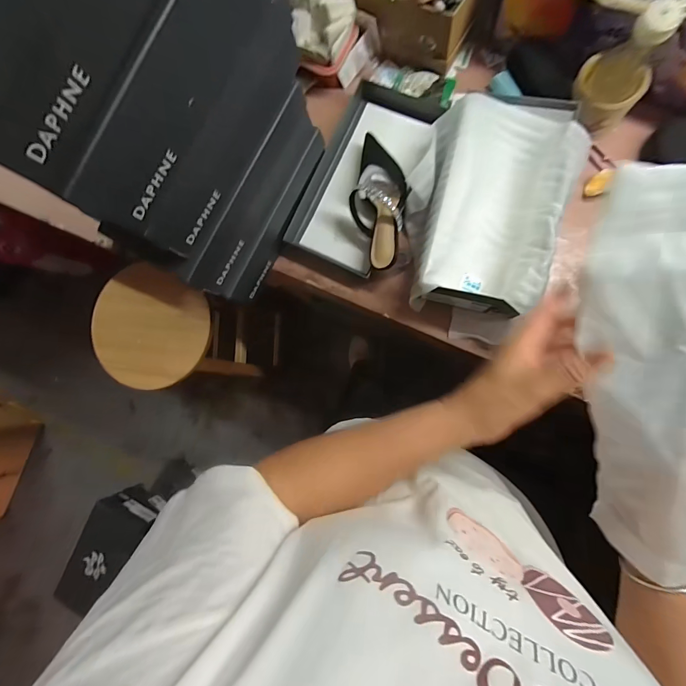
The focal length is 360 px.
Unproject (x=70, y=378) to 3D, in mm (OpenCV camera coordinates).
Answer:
(-1157, 150, 1542)

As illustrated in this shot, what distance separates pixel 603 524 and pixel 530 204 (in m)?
0.422

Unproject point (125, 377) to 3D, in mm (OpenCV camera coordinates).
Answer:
(-482, 76, 803)

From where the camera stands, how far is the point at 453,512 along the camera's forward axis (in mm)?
284

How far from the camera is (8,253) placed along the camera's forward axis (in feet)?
3.793

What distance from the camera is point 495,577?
23.4cm

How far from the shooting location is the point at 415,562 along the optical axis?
0.223 m

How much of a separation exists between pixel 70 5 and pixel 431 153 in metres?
0.427

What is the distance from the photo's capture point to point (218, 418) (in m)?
1.369

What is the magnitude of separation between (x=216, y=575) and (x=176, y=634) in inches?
1.51

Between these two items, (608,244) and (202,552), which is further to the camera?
(608,244)

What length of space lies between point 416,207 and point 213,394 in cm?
106.5

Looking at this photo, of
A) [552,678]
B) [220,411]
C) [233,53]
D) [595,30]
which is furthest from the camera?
[220,411]

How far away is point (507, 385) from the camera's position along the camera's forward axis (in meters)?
0.279

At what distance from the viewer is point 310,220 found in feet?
2.098

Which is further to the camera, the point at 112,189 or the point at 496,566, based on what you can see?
the point at 112,189

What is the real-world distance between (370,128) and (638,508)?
618 millimetres

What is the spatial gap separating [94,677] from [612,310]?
383 mm

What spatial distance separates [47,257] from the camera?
126.2cm

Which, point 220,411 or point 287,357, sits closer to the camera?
point 287,357

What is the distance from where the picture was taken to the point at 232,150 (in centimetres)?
43.0

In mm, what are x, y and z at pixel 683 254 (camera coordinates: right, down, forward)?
(249, -65, 264)

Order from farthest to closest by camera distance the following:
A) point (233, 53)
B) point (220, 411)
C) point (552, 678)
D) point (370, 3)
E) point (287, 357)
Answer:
point (220, 411) → point (287, 357) → point (370, 3) → point (233, 53) → point (552, 678)
